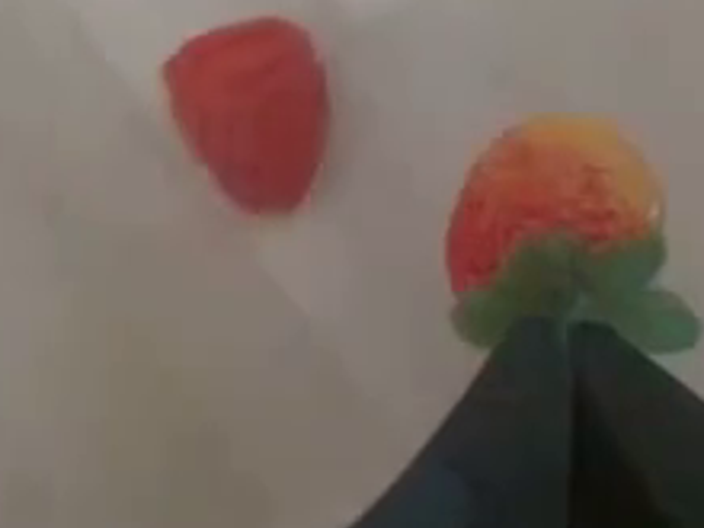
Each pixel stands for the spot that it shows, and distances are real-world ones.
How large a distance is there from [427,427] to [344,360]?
16 millimetres

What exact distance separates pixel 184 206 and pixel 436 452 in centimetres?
9.1

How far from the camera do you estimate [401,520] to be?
6.7cm

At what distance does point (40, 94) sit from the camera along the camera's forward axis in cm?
16.0

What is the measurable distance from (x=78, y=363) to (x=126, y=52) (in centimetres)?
4.7

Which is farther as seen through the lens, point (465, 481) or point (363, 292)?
point (363, 292)

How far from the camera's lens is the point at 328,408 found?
0.158 m

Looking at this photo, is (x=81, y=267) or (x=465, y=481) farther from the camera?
(x=81, y=267)

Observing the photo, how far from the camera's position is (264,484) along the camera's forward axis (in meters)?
0.158

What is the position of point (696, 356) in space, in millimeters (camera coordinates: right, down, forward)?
(53, 14, 155)

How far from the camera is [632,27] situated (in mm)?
156

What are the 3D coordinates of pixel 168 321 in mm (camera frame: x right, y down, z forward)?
(-27, 8, 159)

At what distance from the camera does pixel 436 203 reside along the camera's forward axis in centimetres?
15.7

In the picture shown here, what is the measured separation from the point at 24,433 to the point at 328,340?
46 millimetres

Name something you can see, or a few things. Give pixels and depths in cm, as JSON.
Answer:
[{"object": "red raspberry", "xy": [251, 110], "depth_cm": 14.4}]

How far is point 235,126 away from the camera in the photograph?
14.5 centimetres

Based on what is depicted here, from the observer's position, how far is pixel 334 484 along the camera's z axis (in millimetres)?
157
